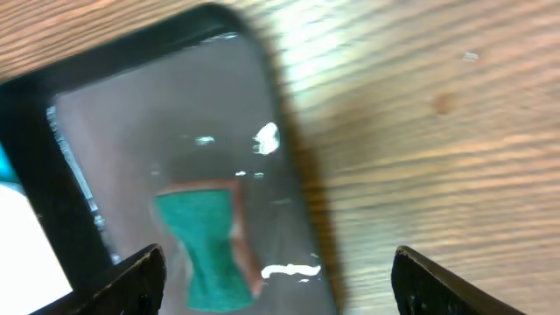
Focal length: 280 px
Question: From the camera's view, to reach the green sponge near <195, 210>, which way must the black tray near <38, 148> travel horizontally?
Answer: right

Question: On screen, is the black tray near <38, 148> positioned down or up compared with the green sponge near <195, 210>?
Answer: up

